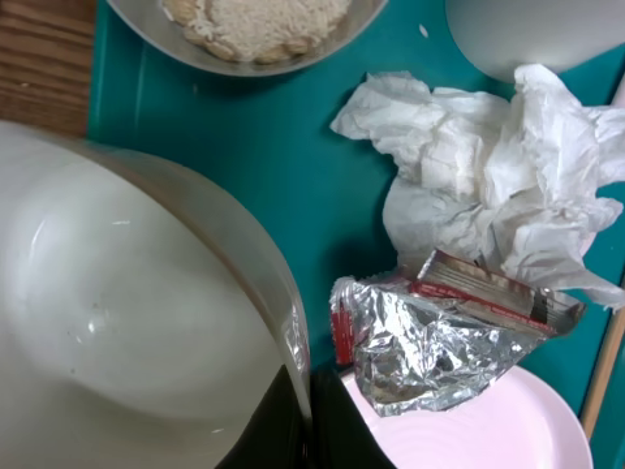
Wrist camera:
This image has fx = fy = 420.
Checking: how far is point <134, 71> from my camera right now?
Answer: 7.5 inches.
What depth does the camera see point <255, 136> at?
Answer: 7.9 inches.
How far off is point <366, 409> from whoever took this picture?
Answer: 9.1 inches.
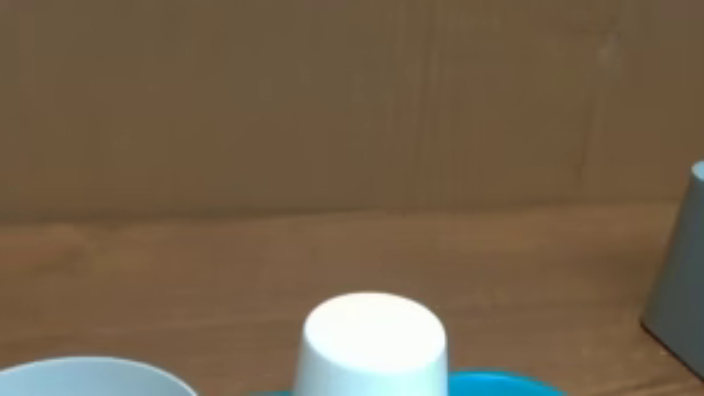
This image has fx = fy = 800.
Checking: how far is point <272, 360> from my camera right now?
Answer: 17.3 inches.
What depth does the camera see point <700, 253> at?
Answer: 17.6 inches.
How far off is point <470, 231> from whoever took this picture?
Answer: 24.3 inches.
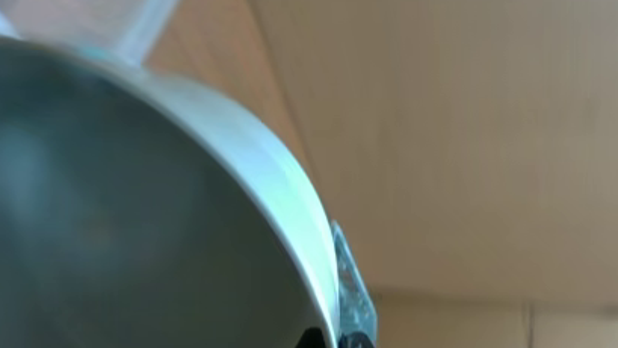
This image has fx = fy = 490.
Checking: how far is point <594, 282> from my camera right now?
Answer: 43.7 inches.
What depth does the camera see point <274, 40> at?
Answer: 27.2 inches.
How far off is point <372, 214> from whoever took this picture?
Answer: 40.8 inches.
